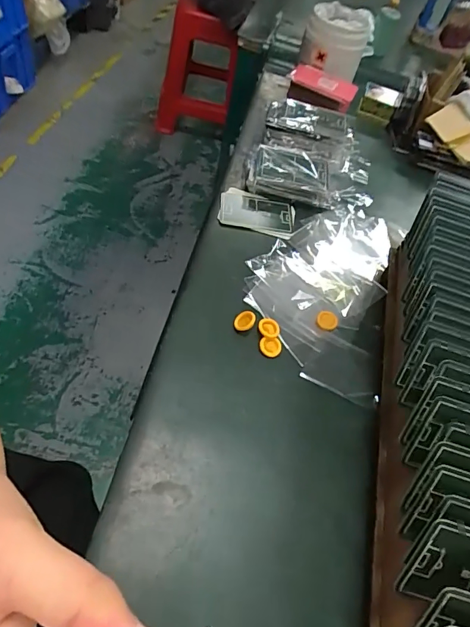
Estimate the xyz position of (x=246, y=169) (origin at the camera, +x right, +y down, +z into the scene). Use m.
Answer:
(0.014, -0.182, 0.525)

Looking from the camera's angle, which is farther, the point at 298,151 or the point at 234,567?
the point at 298,151

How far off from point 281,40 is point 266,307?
606mm

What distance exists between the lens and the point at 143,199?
1.657 metres

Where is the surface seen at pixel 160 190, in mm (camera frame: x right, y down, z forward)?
(-301, -494, 1679)

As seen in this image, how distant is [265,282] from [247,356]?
0.088 metres

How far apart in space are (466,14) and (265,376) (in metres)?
0.870

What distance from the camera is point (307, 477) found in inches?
12.31

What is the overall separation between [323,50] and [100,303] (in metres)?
0.930

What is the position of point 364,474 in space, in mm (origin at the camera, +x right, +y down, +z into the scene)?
(103, 128, 322)

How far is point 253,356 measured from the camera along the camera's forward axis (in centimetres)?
36.5

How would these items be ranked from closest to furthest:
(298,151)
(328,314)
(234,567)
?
(234,567) < (328,314) < (298,151)

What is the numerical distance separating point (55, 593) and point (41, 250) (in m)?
1.402

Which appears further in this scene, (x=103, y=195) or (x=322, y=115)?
(x=103, y=195)

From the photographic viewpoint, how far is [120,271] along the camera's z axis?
4.448ft

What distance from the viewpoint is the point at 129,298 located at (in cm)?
130.8

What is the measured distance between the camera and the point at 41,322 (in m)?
1.189

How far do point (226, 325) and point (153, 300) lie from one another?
3.098ft

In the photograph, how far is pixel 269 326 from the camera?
377 mm

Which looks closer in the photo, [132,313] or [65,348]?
[65,348]

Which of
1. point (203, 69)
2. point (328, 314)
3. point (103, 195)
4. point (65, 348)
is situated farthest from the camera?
point (203, 69)

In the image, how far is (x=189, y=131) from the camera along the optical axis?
1.970m

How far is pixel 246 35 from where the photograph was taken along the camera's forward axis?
763 mm
